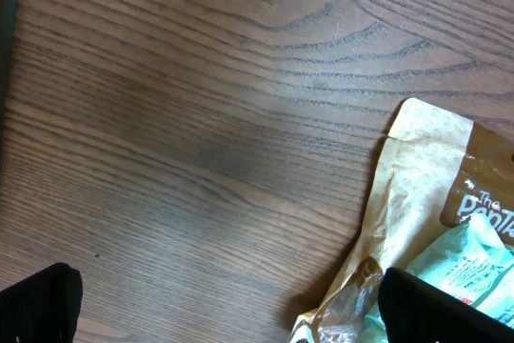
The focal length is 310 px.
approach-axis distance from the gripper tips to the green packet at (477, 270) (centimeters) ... 5.0
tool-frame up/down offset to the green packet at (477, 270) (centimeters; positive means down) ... +4.3
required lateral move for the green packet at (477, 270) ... right
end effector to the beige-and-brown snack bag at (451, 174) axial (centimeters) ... 9.7
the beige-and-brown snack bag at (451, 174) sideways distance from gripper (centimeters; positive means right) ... +13.9
